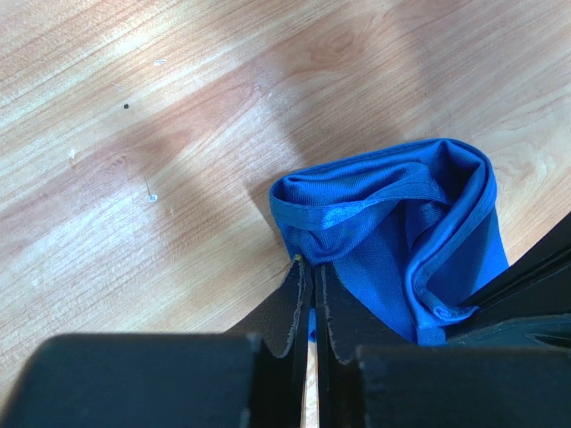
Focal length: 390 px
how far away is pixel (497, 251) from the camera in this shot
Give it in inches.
6.1

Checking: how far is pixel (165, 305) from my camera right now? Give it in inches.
5.8

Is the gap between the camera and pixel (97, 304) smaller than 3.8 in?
No.

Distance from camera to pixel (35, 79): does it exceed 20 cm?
No.

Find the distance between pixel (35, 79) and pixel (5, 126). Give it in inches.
0.7

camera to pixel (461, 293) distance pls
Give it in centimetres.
14.3

